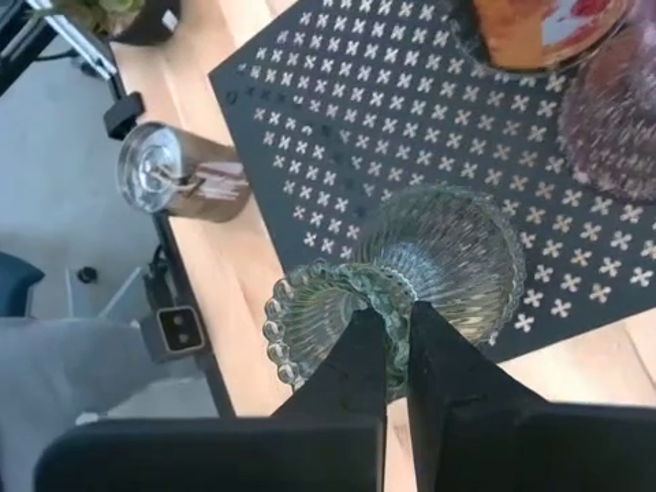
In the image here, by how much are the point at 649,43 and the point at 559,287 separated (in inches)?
4.32

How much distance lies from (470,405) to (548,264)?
0.148 metres

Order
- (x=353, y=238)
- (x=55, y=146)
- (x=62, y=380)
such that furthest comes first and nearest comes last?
(x=55, y=146) → (x=62, y=380) → (x=353, y=238)

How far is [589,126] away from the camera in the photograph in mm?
160

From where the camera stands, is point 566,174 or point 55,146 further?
point 55,146

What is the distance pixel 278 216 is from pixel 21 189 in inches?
87.39

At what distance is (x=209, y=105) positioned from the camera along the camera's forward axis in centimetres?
45.3

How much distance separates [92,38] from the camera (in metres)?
0.497

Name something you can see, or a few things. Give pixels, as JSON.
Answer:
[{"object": "olive-green glass holder", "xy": [392, 304]}]

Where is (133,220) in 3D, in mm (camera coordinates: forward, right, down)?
(1683, -728, -94)

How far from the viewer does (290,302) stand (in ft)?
0.350

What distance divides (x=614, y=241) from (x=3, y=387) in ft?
2.543

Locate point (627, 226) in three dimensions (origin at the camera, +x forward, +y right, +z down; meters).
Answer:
(0.173, 0.122, -0.008)

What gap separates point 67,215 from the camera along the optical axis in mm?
1856

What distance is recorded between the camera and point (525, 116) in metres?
0.193

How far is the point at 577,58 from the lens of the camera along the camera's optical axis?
0.585ft

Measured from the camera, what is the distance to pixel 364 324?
0.302ft

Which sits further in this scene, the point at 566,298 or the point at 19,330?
the point at 19,330
